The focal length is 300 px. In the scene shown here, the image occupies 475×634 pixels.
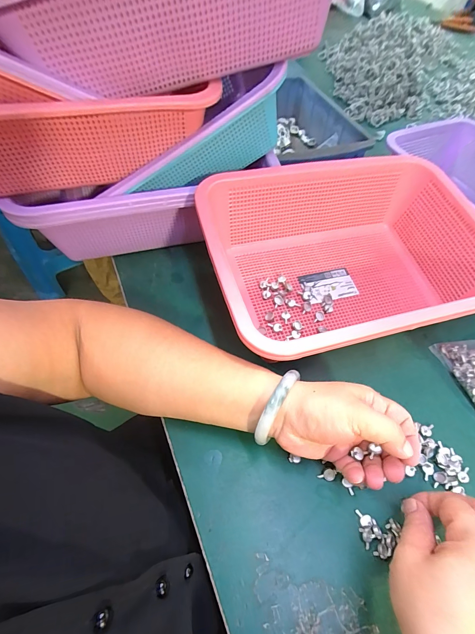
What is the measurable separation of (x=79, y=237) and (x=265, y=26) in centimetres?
26.0

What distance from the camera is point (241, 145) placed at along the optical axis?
14.72 inches

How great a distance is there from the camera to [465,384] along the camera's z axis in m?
0.301

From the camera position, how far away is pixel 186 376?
0.241 metres

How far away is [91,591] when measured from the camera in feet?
0.442

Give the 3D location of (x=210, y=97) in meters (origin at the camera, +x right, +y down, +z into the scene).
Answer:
(-0.021, -0.182, 0.308)

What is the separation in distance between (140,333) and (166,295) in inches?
4.89

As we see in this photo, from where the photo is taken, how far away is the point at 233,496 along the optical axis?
0.235 meters

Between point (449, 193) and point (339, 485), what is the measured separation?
352mm

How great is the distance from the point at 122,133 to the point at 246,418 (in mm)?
284

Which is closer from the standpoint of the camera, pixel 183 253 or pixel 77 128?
pixel 77 128

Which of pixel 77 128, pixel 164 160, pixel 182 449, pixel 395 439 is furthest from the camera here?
pixel 164 160

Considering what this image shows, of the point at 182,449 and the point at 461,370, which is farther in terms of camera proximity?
the point at 461,370

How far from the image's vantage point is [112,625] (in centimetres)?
13.5

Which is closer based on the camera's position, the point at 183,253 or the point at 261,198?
the point at 261,198

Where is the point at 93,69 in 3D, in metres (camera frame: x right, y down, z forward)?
(-0.110, -0.182, 0.284)

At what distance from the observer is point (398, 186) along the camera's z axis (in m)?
0.413

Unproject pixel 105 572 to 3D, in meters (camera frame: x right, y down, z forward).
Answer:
(-0.076, 0.147, 0.146)

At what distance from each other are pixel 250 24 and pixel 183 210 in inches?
6.14

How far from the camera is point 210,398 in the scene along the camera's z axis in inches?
9.17

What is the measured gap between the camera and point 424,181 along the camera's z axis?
39.6 cm

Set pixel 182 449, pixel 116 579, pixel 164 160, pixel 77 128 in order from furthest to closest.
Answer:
pixel 164 160, pixel 77 128, pixel 182 449, pixel 116 579

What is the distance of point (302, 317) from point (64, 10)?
11.52 inches
